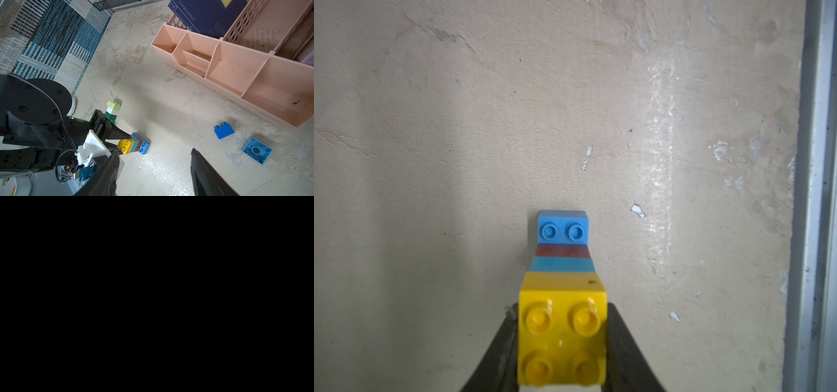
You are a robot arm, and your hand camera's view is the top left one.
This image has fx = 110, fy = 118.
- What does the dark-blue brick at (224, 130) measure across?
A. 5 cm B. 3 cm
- B. 3 cm
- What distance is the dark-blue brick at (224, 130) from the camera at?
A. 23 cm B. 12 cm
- A. 23 cm
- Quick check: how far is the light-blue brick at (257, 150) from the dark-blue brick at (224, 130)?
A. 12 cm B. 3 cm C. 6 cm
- C. 6 cm
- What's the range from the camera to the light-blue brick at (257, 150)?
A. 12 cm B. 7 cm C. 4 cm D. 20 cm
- D. 20 cm
